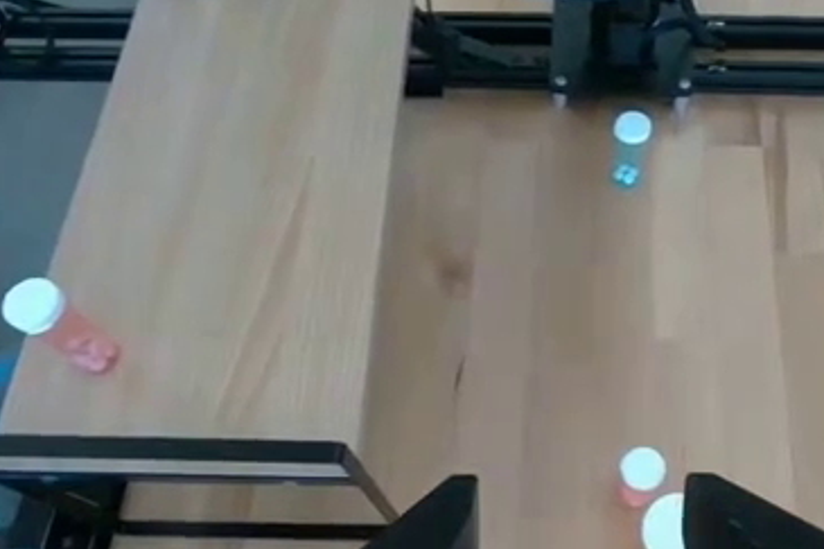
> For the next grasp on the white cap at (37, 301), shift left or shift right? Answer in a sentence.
Horizontally, the white cap at (37, 301) is offset from the gripper to the left.
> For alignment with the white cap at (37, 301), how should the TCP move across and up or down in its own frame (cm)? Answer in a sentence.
It's 23.8 cm left and 3.3 cm down in the gripper's frame.
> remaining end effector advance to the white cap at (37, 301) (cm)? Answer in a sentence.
The forward distance from the fingertips along the tool axis to the white cap at (37, 301) is 24.3 cm.
